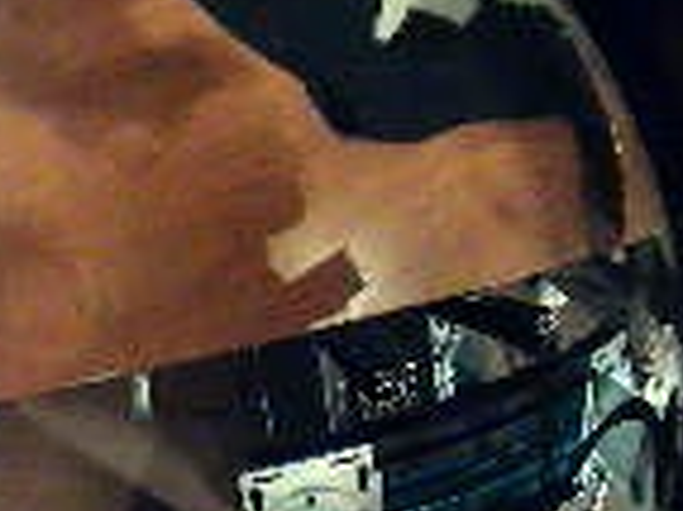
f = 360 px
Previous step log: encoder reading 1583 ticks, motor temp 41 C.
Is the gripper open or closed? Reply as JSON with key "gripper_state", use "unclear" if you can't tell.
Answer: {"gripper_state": "unclear"}
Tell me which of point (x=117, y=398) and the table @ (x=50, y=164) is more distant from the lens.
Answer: point (x=117, y=398)
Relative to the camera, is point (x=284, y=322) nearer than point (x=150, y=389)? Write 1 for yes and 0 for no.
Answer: 1
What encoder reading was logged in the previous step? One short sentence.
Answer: The logged encoder reading was 1583 ticks.
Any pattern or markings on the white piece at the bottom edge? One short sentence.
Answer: Yes, it has small dark marks near its edges.
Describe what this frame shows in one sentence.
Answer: A blurry, tilted view of an orange-brown surface with dark areas above it and a cluttered strip of dark, teal and white parts along the bottom.
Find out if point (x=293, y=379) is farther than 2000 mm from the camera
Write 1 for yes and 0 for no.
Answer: 0
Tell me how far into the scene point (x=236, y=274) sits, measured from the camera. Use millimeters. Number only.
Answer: 262
